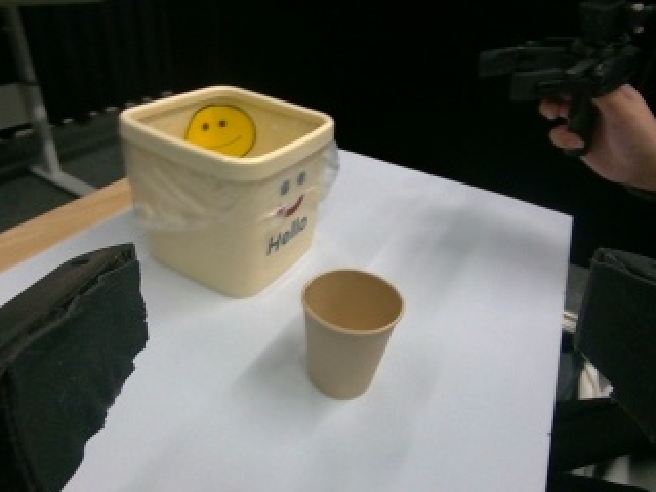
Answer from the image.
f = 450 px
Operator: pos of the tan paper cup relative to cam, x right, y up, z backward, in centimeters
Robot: [2.8, -4.6, -36.8]
